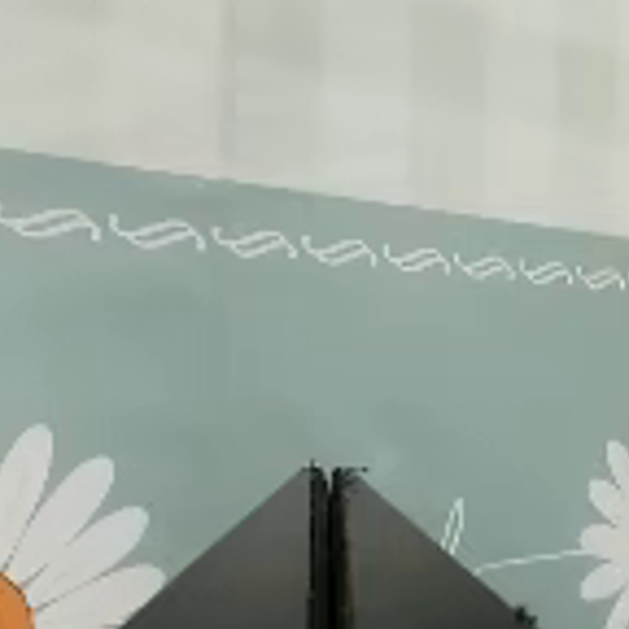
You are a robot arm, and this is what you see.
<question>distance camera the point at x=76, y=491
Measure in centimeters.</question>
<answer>30.4 centimeters or so.</answer>
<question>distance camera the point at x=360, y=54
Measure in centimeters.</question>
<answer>36.8 centimeters or so.</answer>
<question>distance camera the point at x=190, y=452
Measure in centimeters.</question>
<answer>32.7 centimeters or so.</answer>
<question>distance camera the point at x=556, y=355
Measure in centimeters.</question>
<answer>42.9 centimeters or so.</answer>
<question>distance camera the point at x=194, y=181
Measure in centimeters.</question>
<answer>32.9 centimeters or so.</answer>
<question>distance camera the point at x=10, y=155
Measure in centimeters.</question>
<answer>29.4 centimeters or so.</answer>
